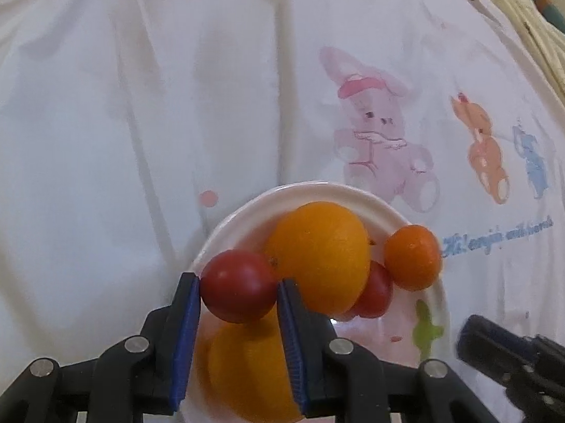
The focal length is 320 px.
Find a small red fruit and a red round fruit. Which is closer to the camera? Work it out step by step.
Small red fruit: at (374, 293), depth ≈ 18.2 cm
Red round fruit: at (238, 291), depth ≈ 11.2 cm
Depths: 11.2 < 18.2
Closer: red round fruit
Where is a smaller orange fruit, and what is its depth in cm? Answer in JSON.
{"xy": [413, 257], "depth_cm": 17.4}
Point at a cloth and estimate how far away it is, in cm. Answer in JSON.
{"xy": [111, 121], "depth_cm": 16.9}
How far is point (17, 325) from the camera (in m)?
0.117
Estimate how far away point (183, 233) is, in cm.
17.1
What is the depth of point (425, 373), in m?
0.063
